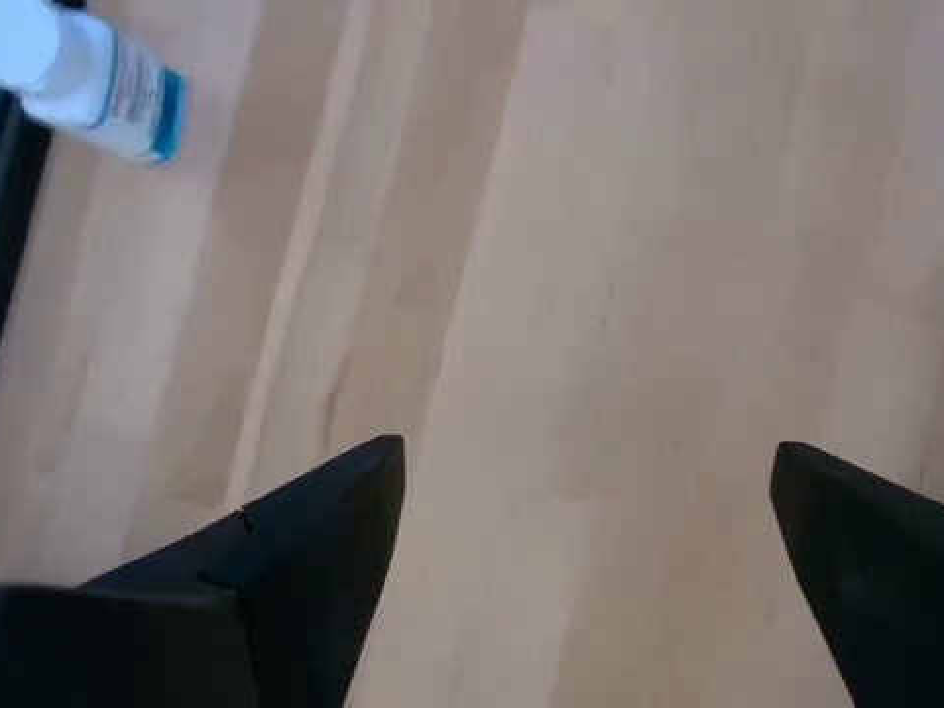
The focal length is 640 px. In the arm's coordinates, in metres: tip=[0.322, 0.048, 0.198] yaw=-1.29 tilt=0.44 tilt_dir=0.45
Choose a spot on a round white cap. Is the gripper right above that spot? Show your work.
Round white cap: at (26, 38)
Going straight down, the gripper lands at: (588, 434)
Gap right in the picture ≈ -0.229 m
Gap up in the picture ≈ 0.165 m
Picture right, in the arm's axes = (cos(yaw), sin(yaw)) = (cos(-1.29), sin(-1.29)) = (0.277, -0.961)
Picture up, in the arm's axes = (-sin(yaw), cos(yaw)) = (0.961, 0.277)
Move = gap right × picture right + gap up × picture up = -0.229 × (0.277, -0.961) + 0.165 × (0.961, 0.277) = (0.095, 0.266) m
Goal = tip + move = (0.322, 0.048) + (0.095, 0.266) = (0.417, 0.314) m
Length of the move = √(0.095² + 0.266²) = 0.282 m
Lined up (within 0.02 m)? 0.282 ≥ 0.02, so no
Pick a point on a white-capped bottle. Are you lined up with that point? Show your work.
White-capped bottle: at (97, 89)
Going straight down, the gripper lands at: (588, 434)
Gap right in the picture ≈ -0.218 m
Gap up in the picture ≈ 0.156 m
Picture right, in the arm's axes = (cos(yaw), sin(yaw)) = (cos(-1.29), sin(-1.29)) = (0.277, -0.961)
Picture up, in the arm's axes = (-sin(yaw), cos(yaw)) = (0.961, 0.277)
Move = gap right × picture right + gap up × picture up = -0.218 × (0.277, -0.961) + 0.156 × (0.961, 0.277) = (0.090, 0.253) m
Goal = tip + move = (0.322, 0.048) + (0.090, 0.253) = (0.412, 0.301) m
Length of the move = √(0.090² + 0.253²) = 0.269 m
Lined up (within 0.02 m)? 0.269 ≥ 0.02, so no
